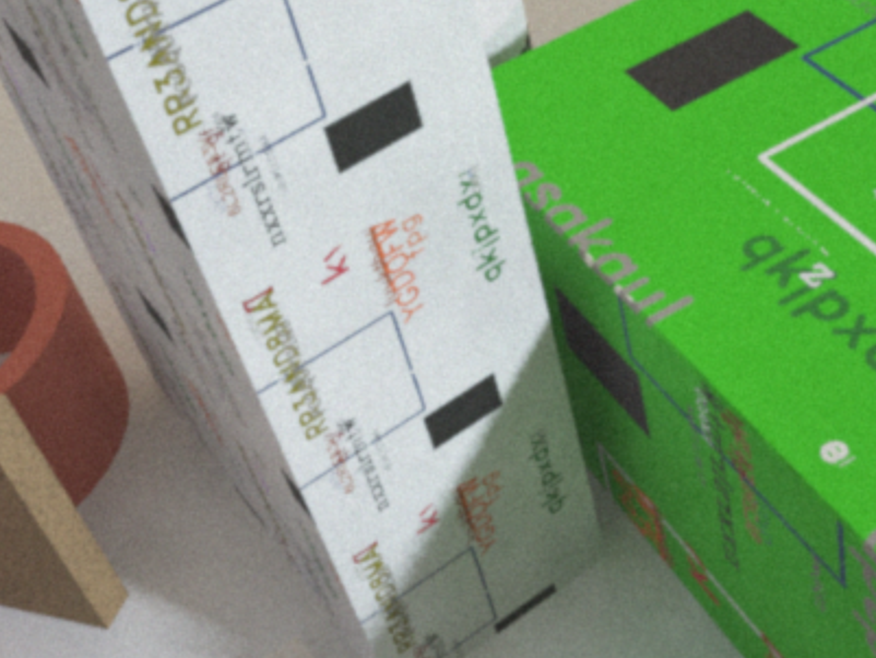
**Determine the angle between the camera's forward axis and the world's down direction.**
46 degrees

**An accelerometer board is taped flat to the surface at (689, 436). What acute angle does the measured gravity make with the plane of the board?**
0 degrees

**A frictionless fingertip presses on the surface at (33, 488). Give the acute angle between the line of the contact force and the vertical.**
90 degrees

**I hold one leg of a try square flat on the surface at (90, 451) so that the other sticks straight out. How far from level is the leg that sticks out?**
0 degrees

